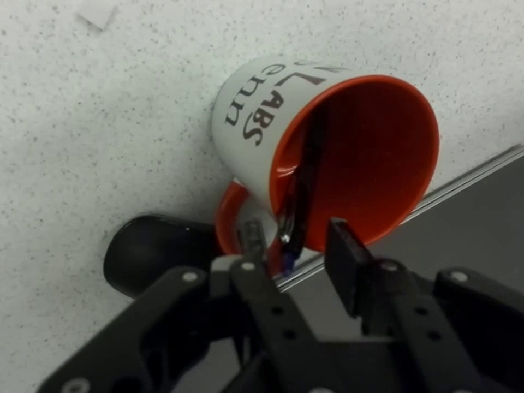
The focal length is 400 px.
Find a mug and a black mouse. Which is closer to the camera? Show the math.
Mug: at (382, 142), depth ≈ 20.5 cm
Black mouse: at (159, 243), depth ≈ 25.0 cm
Depths: 20.5 < 25.0
Answer: mug
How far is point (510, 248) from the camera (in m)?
0.351
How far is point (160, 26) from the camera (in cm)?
22.1
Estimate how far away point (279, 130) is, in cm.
16.3
